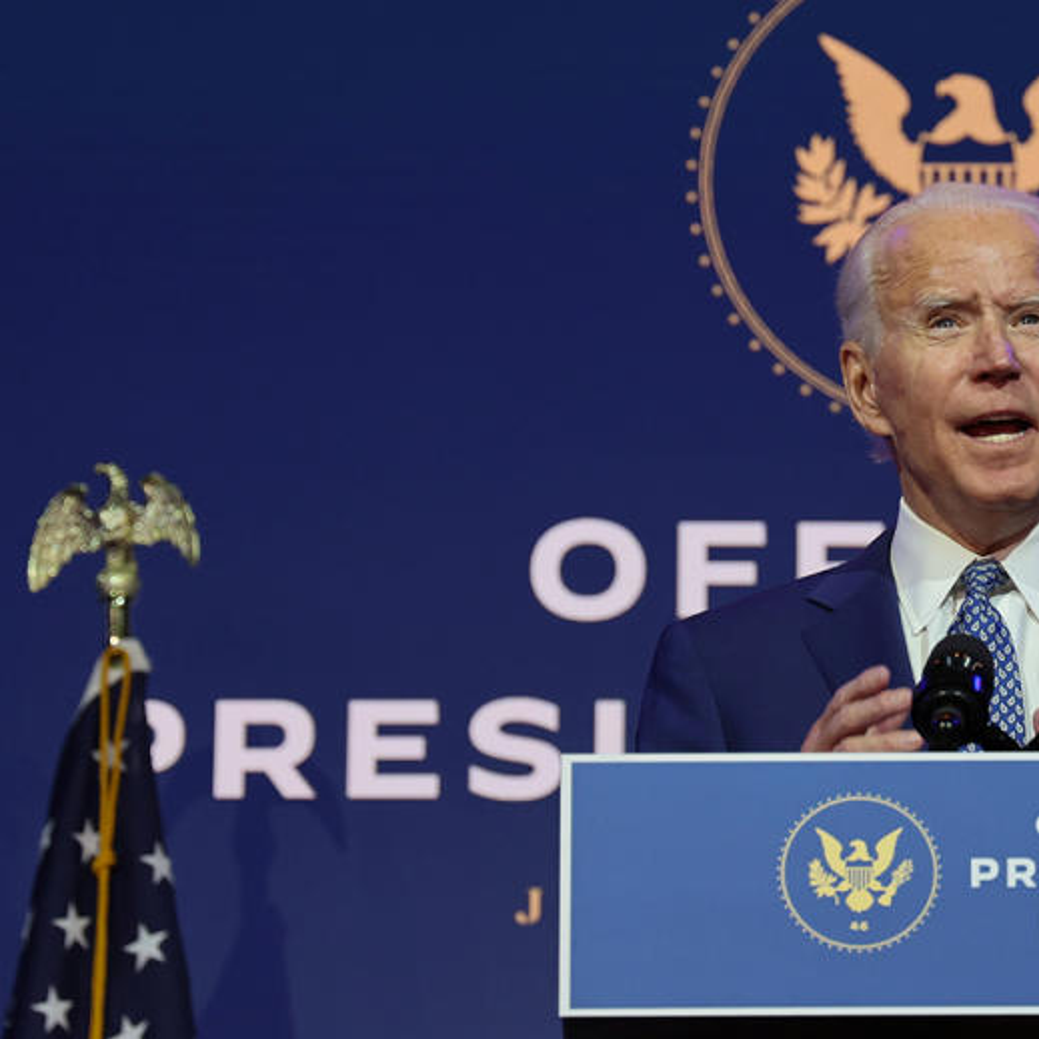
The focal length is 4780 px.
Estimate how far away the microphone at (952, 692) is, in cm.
434.4
